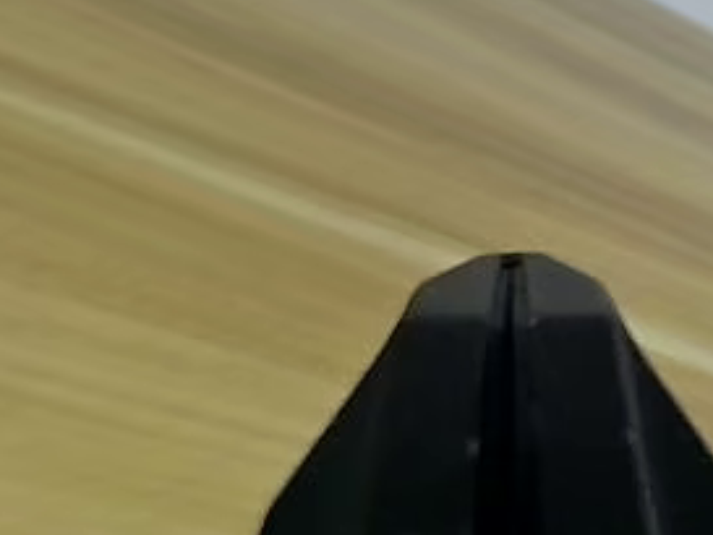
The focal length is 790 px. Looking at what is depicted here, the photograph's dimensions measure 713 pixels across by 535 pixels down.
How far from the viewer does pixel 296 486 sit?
69 millimetres

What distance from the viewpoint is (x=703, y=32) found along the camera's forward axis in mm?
525

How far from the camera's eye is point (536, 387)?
0.224 feet

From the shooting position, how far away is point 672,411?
0.07m
